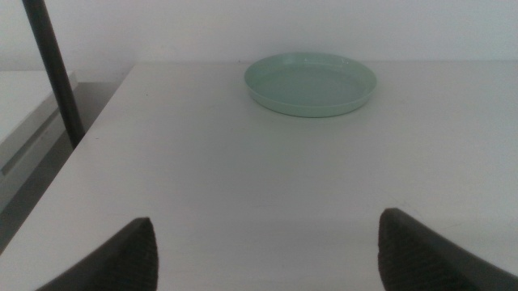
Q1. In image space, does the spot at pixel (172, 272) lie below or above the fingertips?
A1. below

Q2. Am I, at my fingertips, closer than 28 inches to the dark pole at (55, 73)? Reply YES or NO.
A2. YES

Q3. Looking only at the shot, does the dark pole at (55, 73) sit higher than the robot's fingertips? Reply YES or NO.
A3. YES

